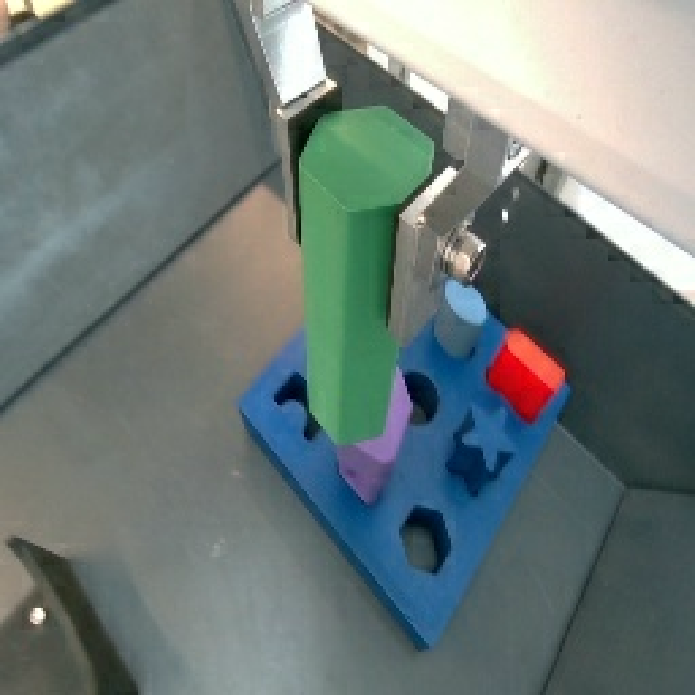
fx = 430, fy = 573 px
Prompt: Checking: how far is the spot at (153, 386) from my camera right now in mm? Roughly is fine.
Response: 456 millimetres

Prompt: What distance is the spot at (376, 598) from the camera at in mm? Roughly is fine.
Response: 382 millimetres

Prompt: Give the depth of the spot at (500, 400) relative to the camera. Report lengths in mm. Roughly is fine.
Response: 404 millimetres

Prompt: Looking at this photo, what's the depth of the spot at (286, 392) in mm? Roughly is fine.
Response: 417 millimetres

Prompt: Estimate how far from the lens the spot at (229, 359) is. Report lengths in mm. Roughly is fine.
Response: 470 millimetres

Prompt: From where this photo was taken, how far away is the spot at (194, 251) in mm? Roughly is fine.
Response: 527 millimetres

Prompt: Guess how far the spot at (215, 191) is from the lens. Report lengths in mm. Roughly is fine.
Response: 543 millimetres

